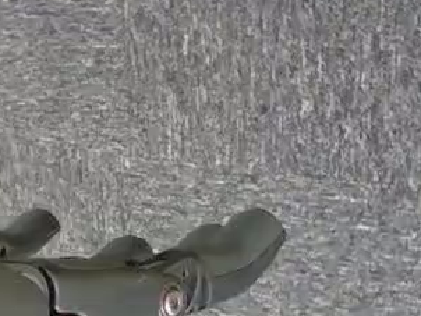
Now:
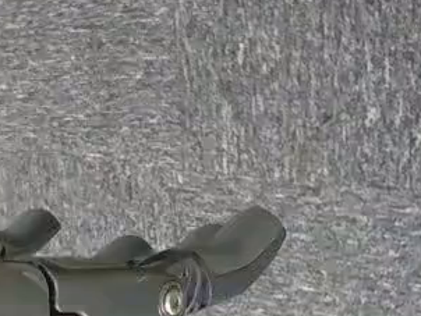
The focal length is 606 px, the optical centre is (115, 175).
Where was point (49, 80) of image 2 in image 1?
[3, 64]
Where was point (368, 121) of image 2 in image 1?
[302, 113]
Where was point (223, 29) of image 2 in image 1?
[170, 21]
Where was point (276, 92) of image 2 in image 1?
[218, 83]
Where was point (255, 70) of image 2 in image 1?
[199, 61]
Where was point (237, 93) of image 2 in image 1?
[182, 83]
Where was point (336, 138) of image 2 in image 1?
[273, 128]
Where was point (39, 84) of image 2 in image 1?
out of view
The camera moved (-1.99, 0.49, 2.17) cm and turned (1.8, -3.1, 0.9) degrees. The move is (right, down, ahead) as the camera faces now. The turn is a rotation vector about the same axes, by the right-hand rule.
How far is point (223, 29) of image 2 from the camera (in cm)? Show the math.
Same point in image 1: (170, 21)
Lens distortion: small
With the camera's turn undone = (170, 21) rotated by (-1.8, 3.1, -0.9) degrees = (200, 39)
Shift in x = 200 - 223 = -23 px
Pixels from centre = 200 - 115 = 85 px
Depth = (focal length * move right - pixels from centre * move ahead) / shift = (606 * (-1.99) - 85 * 2.17) / (-23) = (-1205.94 - 184.45) / (-23) = -1390.39 / (-23) = 60.5 cm
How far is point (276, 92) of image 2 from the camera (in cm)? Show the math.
Same point in image 1: (218, 83)
Lens distortion: small
With the camera's turn undone = (218, 83) rotated by (-1.8, 3.1, -0.9) degrees = (250, 100)
Shift in x = 250 - 276 = -26 px
Pixels from centre = 250 - 115 = 135 px
Depth = (focal length * move right - pixels from centre * move ahead) / shift = (606 * (-1.99) - 135 * 2.17) / (-26) = (-1205.94 - 292.95) / (-26) = -1498.89 / (-26) = 57.6 cm
